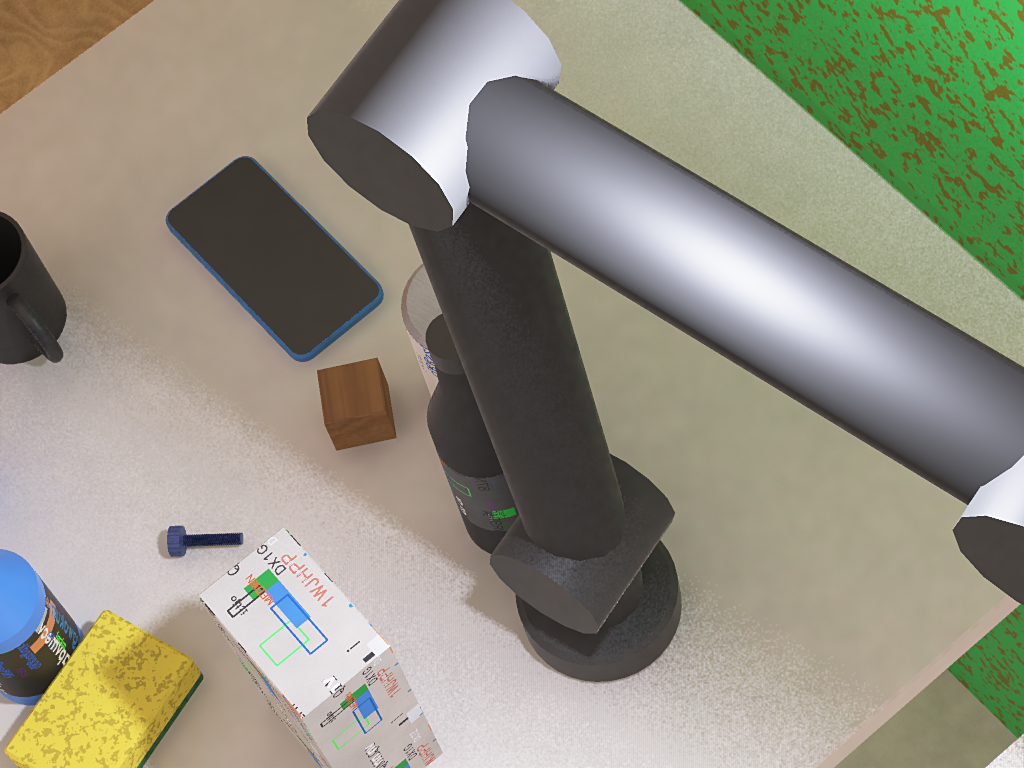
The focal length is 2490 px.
How far is the mug at <27, 300> away from the box at <319, 661>? Use a full sentence.
The mug at <27, 300> and the box at <319, 661> are 39 centimeters apart.
How far is the cube at <356, 404> away from the sponge at <107, 701>? Use a full sentence.
The cube at <356, 404> and the sponge at <107, 701> are 24 centimeters apart.
How far is the point at <335, 669> away from the point at <442, 321>? Use a full sentence.
The point at <335, 669> and the point at <442, 321> are 19 centimeters apart.
How far is the point at <185, 537> away from the point at <124, 734>? Use a full sentence.
The point at <185, 537> and the point at <124, 734> are 14 centimeters apart.
How far is the point at <118, 618> away from the point at <346, 700>? Use a full sentence.
The point at <118, 618> and the point at <346, 700> are 23 centimeters apart.
